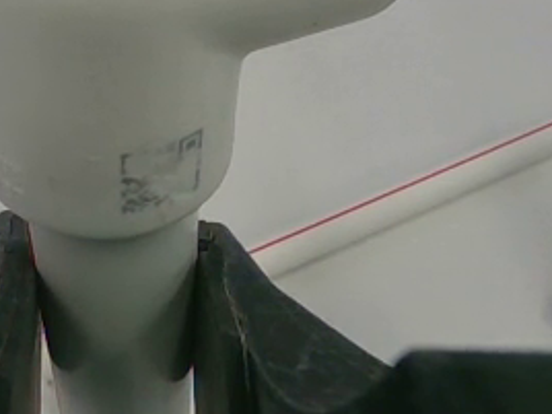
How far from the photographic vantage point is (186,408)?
0.484 ft

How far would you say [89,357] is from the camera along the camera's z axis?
0.125 m

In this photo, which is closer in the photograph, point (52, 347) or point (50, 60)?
point (50, 60)

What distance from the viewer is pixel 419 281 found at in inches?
20.48

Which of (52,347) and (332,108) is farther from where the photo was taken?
(332,108)

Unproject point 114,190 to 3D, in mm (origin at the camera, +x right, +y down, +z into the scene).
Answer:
(-19, -2, 96)

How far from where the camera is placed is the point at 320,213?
54.8cm

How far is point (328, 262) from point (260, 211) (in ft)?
0.189

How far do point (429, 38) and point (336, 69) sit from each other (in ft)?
0.295

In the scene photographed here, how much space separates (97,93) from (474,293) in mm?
458

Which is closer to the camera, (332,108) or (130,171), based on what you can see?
(130,171)

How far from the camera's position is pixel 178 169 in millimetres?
98

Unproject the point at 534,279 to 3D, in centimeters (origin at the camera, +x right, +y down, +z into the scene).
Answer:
(15.5, 4.3, 53.0)

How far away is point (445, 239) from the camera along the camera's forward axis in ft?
1.784

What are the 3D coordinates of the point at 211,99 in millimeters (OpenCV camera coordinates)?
(-8, -13, 95)

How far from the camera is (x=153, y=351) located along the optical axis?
0.416 ft

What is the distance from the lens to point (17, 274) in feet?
0.365

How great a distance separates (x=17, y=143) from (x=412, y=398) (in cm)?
6.6

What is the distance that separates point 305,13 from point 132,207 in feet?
0.101

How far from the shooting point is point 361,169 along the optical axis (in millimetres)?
576

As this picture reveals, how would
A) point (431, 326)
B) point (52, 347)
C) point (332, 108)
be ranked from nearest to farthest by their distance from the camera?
1. point (52, 347)
2. point (431, 326)
3. point (332, 108)

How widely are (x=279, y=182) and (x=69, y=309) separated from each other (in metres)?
0.447

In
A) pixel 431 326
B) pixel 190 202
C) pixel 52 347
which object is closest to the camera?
pixel 190 202
